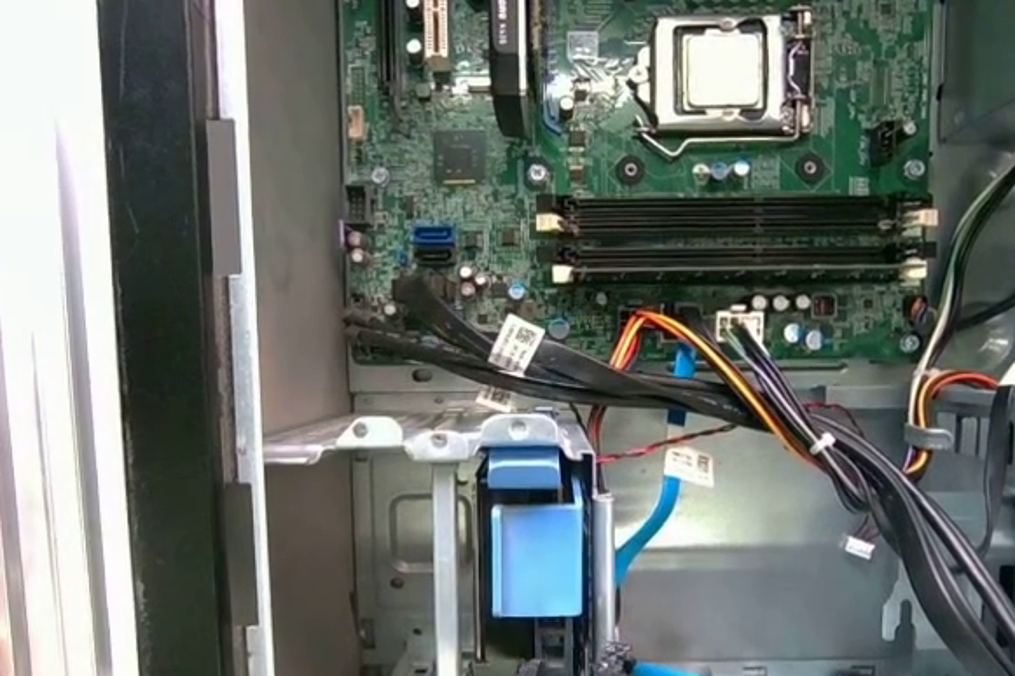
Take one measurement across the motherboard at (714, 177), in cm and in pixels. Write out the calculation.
Actual size ≈ 24.3 cm
Opposite edges: (343, 177), (926, 177)
Size in pixels = 926 - 343 = 583 px
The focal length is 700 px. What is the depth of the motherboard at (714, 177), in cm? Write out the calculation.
Depth = focal length · actual size / size in pixels = 700 · 24.3 / 583 = 29.2 cm
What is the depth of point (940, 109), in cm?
29.1
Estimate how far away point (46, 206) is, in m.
0.309
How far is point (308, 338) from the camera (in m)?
0.240
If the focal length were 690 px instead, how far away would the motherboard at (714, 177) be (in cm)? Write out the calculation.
Depth = focal length · actual size / size in pixels = 690 · 24.3 / 583 = 28.8 cm
